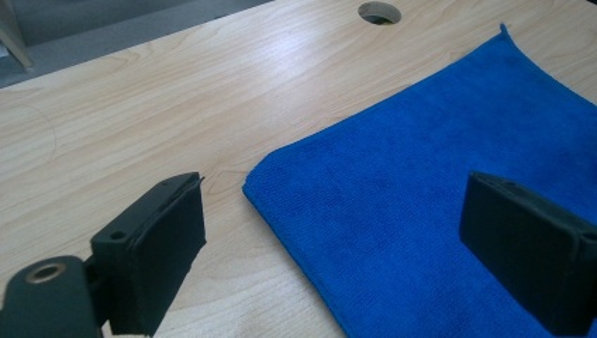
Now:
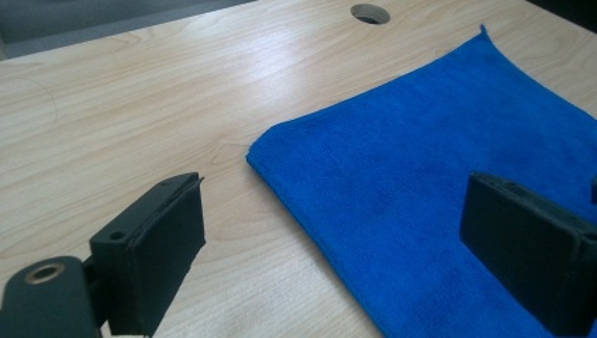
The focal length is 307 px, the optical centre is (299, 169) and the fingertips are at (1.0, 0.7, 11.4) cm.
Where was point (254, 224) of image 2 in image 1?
[250, 261]
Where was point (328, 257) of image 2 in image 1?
[326, 300]
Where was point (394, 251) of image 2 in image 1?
[398, 290]
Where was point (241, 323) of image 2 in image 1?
out of view
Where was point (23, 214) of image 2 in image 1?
[21, 254]
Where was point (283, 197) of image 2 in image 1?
[280, 234]
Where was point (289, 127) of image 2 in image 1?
[288, 152]
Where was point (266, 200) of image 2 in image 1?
[262, 234]
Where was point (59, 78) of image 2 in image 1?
[59, 103]
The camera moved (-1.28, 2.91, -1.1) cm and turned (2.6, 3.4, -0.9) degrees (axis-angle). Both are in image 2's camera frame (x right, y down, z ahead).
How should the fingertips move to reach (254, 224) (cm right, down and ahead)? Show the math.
Match in image 1: (250, 261)
Lens distortion: small
With the camera's turn undone = (250, 261) rotated by (-2.6, -3.4, 0.9) degrees = (229, 277)
Shift in y = 277 - 224 = 53 px
Pixels from centre = 277 - 169 = 108 px
Depth = (focal length × move down - pixels from centre × move ahead) / shift = (307 × 2.91 - 108 × (-1.1)) / 53 = (893.37 - (-118.8)) / 53 = 1012.17 / 53 = 19.1 cm
Right of the camera = (x - centre x) × depth / focal length = (254 - 299) × 19.1 / 307 = -2.8 cm
Down from the camera = (y - centre y) × depth / focal length = (224 - 169) × 19.1 / 307 = 3.4 cm
From the fingertips = (right, down, depth) - fingertips = (-2.8, 3.4, 19.1) - (1.0, 0.7, 11.4) = (-3.8, 2.7, 7.7) cm
Is that point where the fingertips would close? no
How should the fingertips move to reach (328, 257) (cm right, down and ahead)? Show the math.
Match in image 1: (326, 300)
Lens distortion: small
With the camera's turn undone = (326, 300) rotated by (-2.6, -3.4, 0.9) degrees = (306, 317)
Shift in y = 317 - 257 = 60 px
Pixels from centre = 317 - 169 = 148 px
Depth = (focal length × move down - pixels from centre × move ahead) / shift = (307 × 2.91 - 148 × (-1.1)) / 60 = (893.37 - (-162.8)) / 60 = 1056.17 / 60 = 17.6 cm
Right of the camera = (x - centre x) × depth / focal length = (328 - 299) × 17.6 / 307 = 1.7 cm
Down from the camera = (y - centre y) × depth / focal length = (257 - 169) × 17.6 / 307 = 5.0 cm
From the fingertips = (right, down, depth) - fingertips = (1.7, 5.0, 17.6) - (1.0, 0.7, 11.4) = (0.7, 4.3, 6.2) cm
Is that point where the fingertips would close? no
